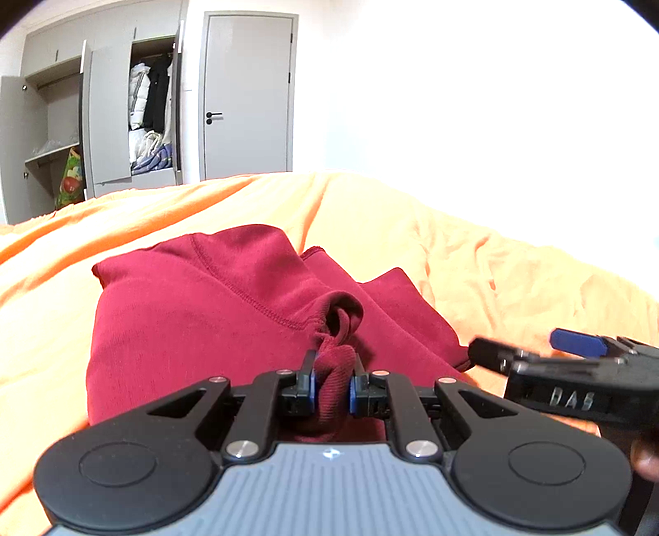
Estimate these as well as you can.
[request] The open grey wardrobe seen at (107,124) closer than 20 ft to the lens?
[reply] Yes
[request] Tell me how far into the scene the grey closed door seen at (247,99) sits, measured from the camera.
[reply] 8.0 ft
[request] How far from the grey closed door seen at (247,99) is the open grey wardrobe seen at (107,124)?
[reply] 4.4 ft
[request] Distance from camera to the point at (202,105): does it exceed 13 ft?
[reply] No
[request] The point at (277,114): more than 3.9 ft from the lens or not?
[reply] Yes
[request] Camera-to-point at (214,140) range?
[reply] 8.2 ft
